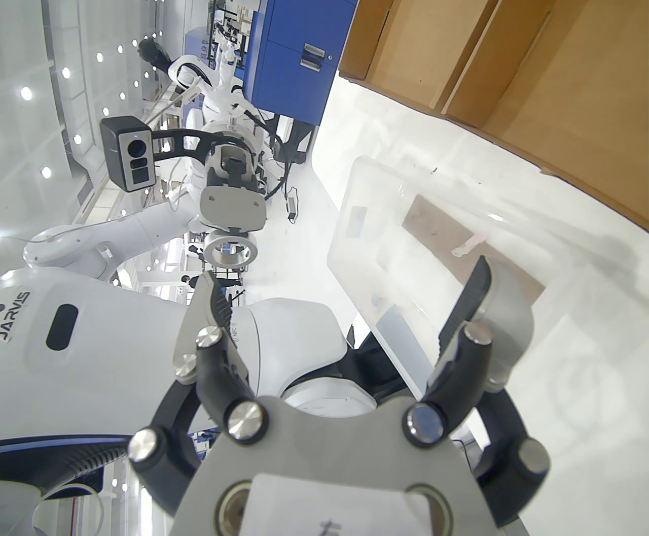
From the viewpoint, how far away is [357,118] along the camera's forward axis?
0.54 metres

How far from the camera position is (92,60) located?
11.364 ft

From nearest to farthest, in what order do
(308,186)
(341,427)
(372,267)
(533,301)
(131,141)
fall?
1. (341,427)
2. (131,141)
3. (533,301)
4. (372,267)
5. (308,186)

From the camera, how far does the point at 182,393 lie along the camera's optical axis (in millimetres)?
75

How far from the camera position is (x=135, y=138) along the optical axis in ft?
0.71

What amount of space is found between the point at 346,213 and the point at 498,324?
0.36 meters

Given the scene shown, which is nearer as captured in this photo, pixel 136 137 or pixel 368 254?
pixel 136 137

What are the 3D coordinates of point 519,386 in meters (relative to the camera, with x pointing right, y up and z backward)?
(0.199, -0.143, -0.253)

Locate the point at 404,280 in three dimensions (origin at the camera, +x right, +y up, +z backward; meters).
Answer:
(0.120, -0.045, -0.403)

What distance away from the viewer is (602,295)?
0.657 ft

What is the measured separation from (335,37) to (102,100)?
17.120 feet

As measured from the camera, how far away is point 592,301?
0.677 ft

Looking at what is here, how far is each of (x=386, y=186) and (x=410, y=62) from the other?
204mm

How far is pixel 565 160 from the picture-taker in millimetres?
223

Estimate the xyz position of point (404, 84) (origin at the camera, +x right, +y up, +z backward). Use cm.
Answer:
(12.2, 28.6, -40.8)

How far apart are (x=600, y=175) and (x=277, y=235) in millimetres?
2830

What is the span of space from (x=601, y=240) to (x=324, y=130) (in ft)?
2.02

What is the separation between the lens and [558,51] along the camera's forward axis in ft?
0.73

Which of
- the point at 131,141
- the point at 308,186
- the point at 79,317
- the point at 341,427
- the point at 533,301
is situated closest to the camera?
the point at 341,427

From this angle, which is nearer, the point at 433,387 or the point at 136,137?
the point at 433,387

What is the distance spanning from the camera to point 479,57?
0.24 m

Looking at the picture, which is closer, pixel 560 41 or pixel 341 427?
pixel 341 427

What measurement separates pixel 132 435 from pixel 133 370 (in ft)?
0.26
